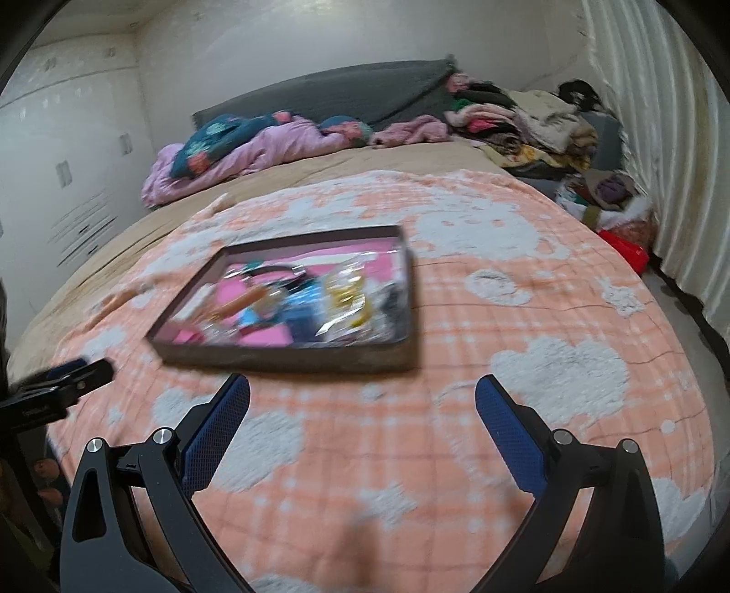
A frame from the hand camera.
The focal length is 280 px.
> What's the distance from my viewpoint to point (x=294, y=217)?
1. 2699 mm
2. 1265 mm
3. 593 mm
3. 593 mm
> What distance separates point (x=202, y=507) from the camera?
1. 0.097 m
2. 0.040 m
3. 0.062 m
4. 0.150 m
4. 0.150 m
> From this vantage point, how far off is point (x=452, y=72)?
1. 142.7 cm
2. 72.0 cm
1. 142.7 cm
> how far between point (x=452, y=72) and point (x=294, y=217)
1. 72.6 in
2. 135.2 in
1. 72.6 in
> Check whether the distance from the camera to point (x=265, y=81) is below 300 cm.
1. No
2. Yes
2. Yes
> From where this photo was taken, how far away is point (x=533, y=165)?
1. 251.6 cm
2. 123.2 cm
2. 123.2 cm
